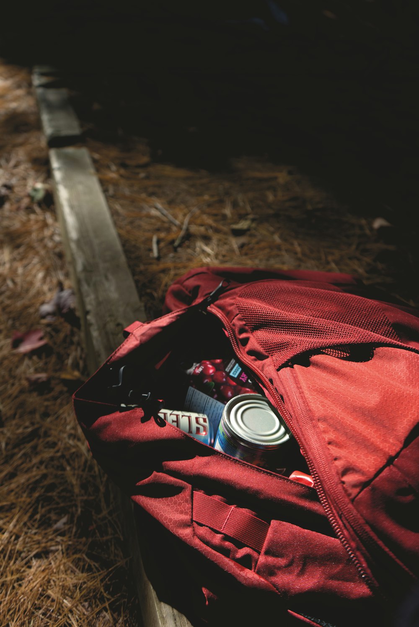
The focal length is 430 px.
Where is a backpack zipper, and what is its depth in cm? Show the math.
Pixel: (302, 447)
Edge pixels: (217, 309), (372, 587)
Span in pixels = sqrt((372 - 217)**2 + (587 - 309)**2) = 318 px
True span ~ 30.6 cm
Depth = focal length * true span / span in pixels = 430 * 30.6 / 318 = 41.4 cm
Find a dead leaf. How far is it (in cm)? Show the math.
Pixel: (60, 306)
Edge pixels: (40, 316), (75, 300)
Span in pixels = sqrt((75 - 40)**2 + (316 - 300)**2) = 38 px
True span ~ 7.6 cm
Depth = focal length * true span / span in pixels = 430 * 7.6 / 38 = 86.0 cm
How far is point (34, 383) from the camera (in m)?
0.745
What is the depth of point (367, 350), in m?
0.490
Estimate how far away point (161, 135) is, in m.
1.311
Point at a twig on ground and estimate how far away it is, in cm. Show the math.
Pixel: (184, 228)
Edge pixels: (175, 249), (195, 207)
Span in pixels = sqrt((195 - 175)**2 + (249 - 207)**2) = 47 px
True span ~ 10.3 cm
Depth = focal length * true span / span in pixels = 430 * 10.3 / 47 = 94.2 cm
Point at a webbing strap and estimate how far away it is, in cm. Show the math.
Pixel: (229, 520)
Edge pixels: (193, 502), (265, 538)
Span in pixels = sqrt((265 - 193)**2 + (538 - 502)**2) = 80 px
True span ~ 8.2 cm
Depth = focal length * true span / span in pixels = 430 * 8.2 / 80 = 44.1 cm
